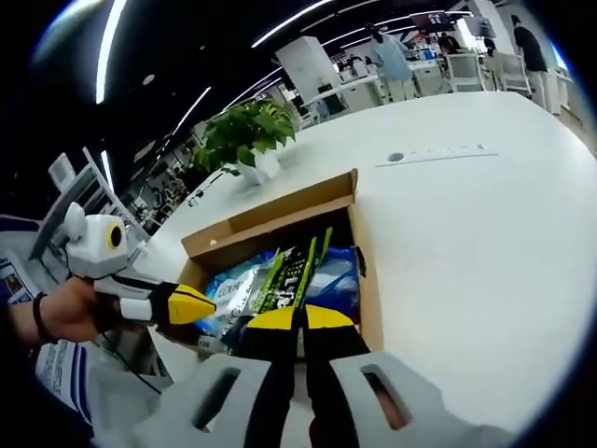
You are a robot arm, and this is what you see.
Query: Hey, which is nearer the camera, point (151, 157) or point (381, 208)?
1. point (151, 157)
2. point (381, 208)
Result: 2
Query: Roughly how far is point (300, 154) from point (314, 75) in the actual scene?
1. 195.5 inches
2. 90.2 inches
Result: 1
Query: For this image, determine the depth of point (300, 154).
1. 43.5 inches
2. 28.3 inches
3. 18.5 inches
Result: 2
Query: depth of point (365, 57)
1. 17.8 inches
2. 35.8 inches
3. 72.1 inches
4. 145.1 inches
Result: 4
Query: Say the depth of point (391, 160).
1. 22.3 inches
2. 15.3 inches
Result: 2
